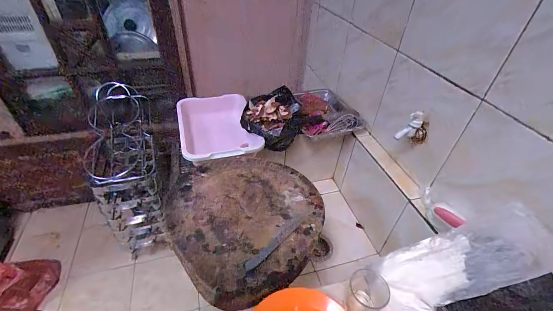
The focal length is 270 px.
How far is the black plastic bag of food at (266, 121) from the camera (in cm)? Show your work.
Edges: (282, 85), (282, 151)
Physical size across the line of sight ≈ 21.6 cm
Size in the image = 151 - 85 = 66 px
Depth = focal length × physical size / size in the image = 270 × 21.6 / 66 = 88.4 cm
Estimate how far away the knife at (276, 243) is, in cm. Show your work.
Edges: (244, 271), (300, 215)
Physical size across the line of sight ≈ 16.6 cm
Size in the image = √((300 - 244)² + (271 - 215)²) = 79 px
Depth = focal length × physical size / size in the image = 270 × 16.6 / 79 = 56.7 cm
